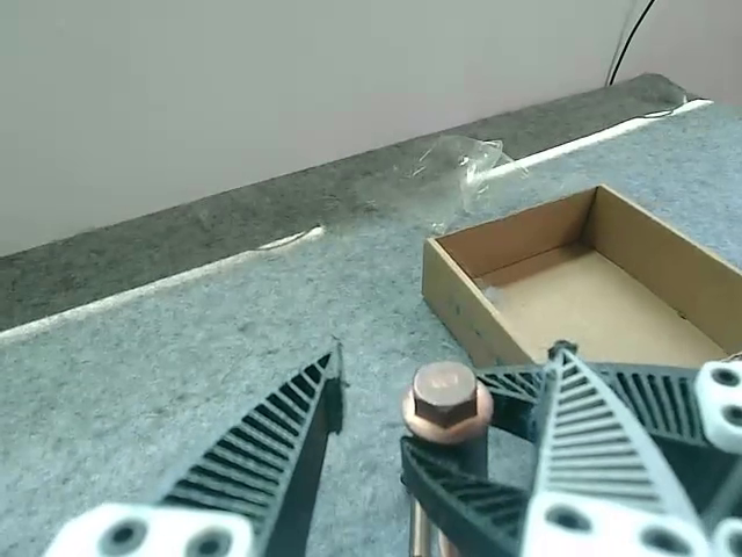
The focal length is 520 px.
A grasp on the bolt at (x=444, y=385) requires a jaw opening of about 14 millimeters.
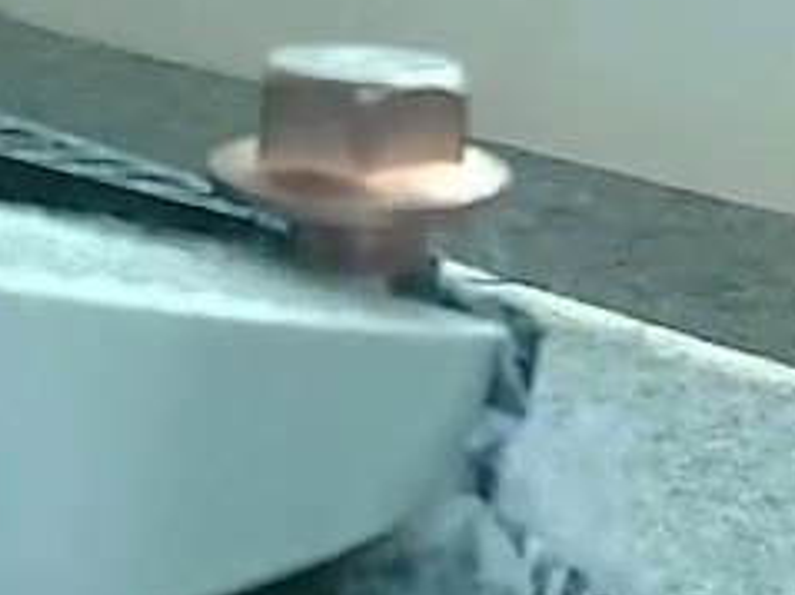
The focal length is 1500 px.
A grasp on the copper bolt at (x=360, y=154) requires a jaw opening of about 16 millimeters.
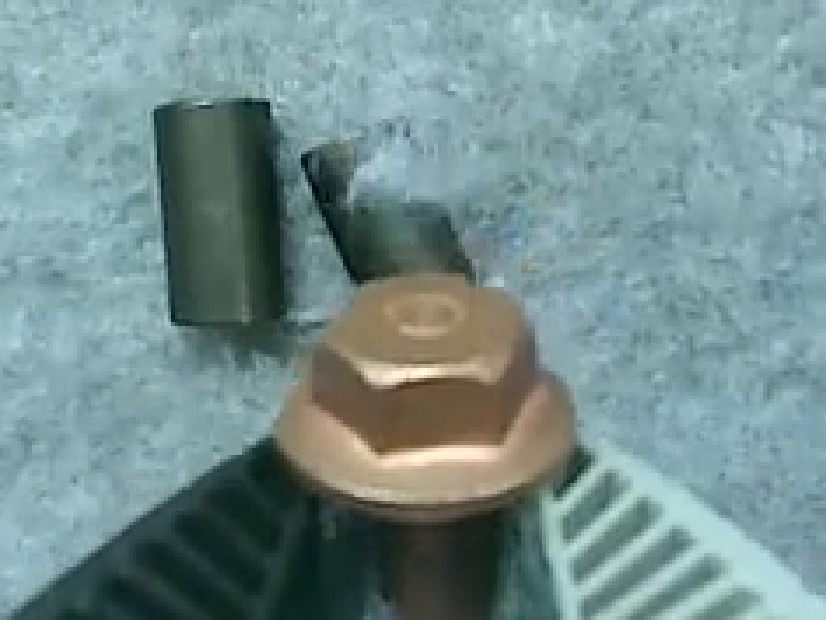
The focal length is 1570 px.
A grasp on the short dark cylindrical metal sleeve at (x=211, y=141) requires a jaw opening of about 18 millimeters.
